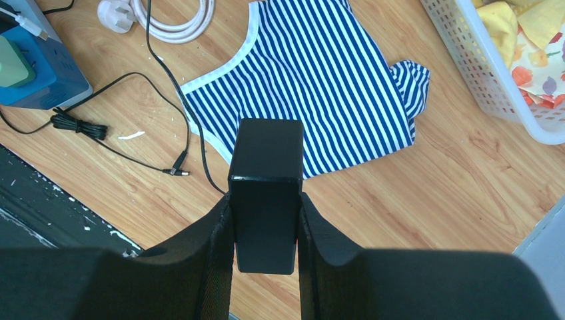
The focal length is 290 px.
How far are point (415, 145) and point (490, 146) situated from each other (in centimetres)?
12.0

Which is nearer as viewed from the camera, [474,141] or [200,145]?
[200,145]

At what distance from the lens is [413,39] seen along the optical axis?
399mm

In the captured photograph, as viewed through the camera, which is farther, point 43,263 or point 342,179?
point 342,179

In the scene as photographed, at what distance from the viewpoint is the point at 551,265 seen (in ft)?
1.449

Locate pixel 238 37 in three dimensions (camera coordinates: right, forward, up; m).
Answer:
(-0.054, 0.374, 0.158)

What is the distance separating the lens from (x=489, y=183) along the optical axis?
0.431 meters

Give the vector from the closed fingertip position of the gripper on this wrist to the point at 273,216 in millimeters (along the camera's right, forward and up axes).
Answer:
(3, -28, -5)

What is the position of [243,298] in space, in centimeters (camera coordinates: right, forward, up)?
(-5.2, 40.7, -19.9)

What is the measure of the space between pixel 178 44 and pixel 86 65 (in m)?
0.118

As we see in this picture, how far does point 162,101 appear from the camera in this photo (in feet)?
1.220

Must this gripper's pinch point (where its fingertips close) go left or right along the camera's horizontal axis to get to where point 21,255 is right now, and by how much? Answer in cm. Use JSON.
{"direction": "left", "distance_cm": 2.5}

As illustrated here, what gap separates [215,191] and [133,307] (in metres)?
0.354

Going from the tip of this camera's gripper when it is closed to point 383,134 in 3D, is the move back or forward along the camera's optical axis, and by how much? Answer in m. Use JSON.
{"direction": "forward", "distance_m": 0.207}

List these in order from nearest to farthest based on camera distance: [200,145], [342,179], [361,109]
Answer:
[361,109] → [200,145] → [342,179]

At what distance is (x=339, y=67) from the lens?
1.178 feet

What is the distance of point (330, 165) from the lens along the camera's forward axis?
38.0 centimetres

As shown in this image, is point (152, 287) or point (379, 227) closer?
point (152, 287)

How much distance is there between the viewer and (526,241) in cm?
44.7

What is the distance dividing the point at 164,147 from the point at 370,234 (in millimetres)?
313

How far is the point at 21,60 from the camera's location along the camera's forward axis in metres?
0.262

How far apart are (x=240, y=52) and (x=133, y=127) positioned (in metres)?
0.170

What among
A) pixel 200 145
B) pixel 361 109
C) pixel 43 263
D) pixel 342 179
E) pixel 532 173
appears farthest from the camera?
pixel 532 173

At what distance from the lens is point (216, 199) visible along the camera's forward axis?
39.0 centimetres

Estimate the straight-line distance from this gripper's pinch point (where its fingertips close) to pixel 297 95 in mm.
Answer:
245

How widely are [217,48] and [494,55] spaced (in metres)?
0.318

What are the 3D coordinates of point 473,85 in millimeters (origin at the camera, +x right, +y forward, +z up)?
(265, 388, 100)
